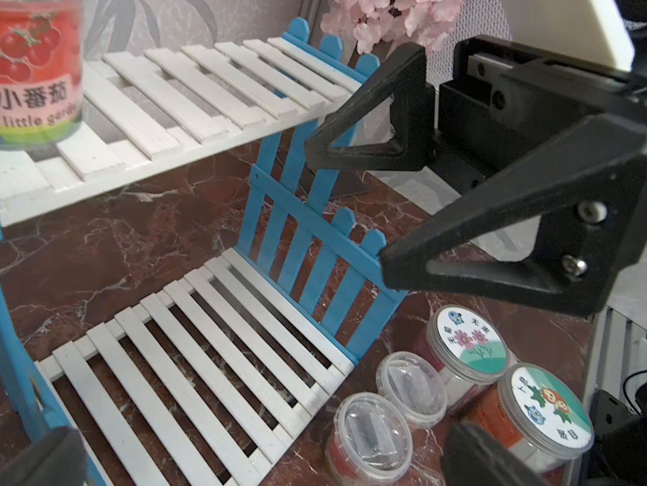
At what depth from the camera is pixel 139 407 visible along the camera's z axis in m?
0.325

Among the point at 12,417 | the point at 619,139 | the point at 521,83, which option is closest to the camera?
the point at 619,139

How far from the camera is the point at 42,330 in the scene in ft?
1.155

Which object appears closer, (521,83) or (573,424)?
(521,83)

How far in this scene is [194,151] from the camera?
0.183 metres

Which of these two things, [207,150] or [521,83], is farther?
[207,150]

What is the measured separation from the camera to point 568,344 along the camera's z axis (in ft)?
2.092

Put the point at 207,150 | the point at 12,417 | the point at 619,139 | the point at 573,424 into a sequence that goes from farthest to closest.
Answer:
the point at 573,424 → the point at 12,417 → the point at 207,150 → the point at 619,139

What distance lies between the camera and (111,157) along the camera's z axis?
15.0 centimetres

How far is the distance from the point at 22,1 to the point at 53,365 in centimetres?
32.4

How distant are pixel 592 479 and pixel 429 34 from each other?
1.783 feet

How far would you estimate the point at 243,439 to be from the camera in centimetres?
35.9

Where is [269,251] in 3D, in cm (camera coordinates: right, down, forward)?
(-7.1, 0.9, 46.9)

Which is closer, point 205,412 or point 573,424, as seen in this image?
point 205,412

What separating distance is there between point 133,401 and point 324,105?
0.294 meters

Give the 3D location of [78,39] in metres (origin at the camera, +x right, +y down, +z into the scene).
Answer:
(-0.095, -0.074, 0.130)

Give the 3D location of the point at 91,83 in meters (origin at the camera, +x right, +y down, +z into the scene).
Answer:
(-0.126, -0.081, 0.185)

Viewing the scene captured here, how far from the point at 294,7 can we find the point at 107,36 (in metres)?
0.430

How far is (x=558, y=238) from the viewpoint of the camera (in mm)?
145

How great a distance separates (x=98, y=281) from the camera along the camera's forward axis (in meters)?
0.412

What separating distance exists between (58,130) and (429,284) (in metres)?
0.158

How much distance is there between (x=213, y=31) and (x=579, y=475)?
784 millimetres

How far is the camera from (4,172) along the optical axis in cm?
12.4
